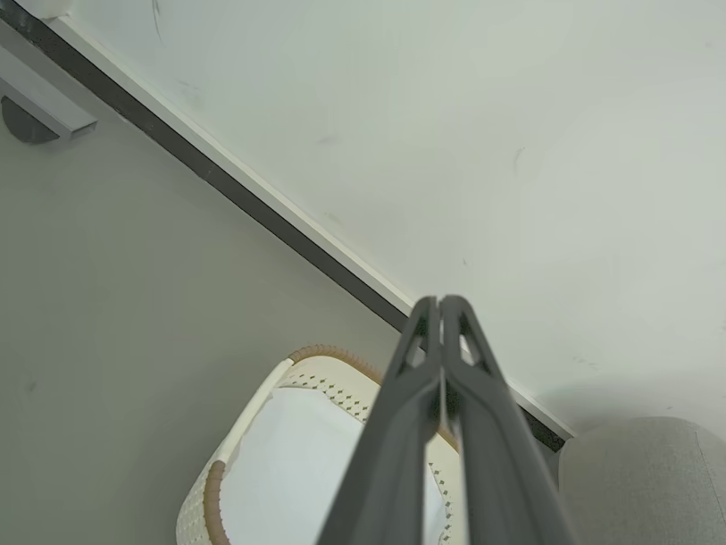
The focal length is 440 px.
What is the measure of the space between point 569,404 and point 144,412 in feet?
2.33

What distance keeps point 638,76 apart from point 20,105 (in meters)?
0.73

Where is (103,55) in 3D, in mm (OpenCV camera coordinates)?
(-363, -306, 662)

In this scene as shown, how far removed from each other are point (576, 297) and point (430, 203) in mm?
283

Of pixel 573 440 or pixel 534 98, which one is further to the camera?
pixel 573 440

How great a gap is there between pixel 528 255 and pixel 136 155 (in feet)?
1.98

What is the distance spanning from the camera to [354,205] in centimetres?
69.0

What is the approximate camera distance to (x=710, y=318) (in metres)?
0.60

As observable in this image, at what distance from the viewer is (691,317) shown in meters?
0.61

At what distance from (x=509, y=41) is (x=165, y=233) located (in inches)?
20.33

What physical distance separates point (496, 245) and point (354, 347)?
28.4 centimetres

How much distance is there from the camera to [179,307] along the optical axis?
0.59m

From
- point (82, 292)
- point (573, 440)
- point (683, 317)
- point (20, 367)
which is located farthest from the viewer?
point (573, 440)

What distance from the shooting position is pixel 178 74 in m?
0.66

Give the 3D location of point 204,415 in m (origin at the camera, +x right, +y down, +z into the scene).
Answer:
(-0.180, 0.166, 0.536)

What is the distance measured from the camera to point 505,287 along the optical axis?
0.69m

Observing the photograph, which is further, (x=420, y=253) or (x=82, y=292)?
(x=420, y=253)

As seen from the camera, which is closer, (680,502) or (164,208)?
(680,502)

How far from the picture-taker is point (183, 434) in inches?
20.15

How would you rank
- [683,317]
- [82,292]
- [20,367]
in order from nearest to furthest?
1. [20,367]
2. [82,292]
3. [683,317]

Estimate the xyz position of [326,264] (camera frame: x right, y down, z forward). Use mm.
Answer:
(-59, -15, 766)

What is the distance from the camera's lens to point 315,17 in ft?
1.80

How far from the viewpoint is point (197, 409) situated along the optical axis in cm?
53.5
